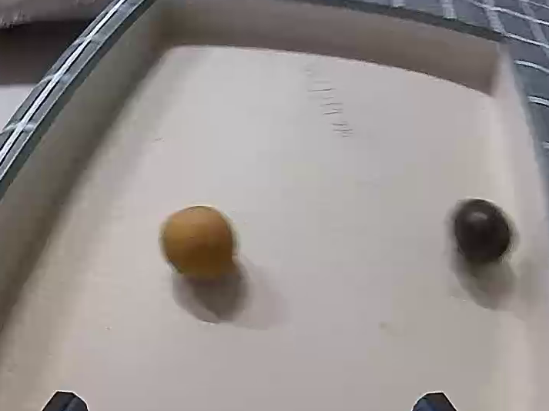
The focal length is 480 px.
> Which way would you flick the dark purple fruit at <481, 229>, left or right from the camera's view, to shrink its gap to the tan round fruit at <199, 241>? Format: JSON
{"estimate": "left"}
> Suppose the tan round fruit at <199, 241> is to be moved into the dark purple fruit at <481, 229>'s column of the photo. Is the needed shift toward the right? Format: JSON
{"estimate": "yes"}
